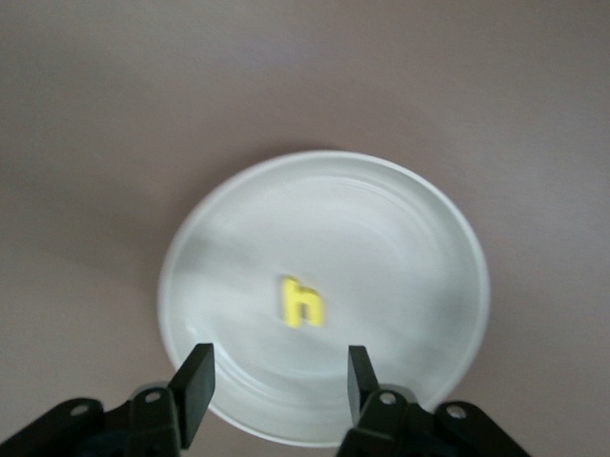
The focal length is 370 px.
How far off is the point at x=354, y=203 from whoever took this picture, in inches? 8.9 in
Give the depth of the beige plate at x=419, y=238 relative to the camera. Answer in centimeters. 23.2 cm
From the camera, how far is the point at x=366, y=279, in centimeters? 24.2 cm
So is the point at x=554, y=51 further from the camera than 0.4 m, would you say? no
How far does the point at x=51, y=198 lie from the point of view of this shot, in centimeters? 22.3 cm
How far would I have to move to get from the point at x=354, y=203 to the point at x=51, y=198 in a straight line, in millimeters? 184 mm
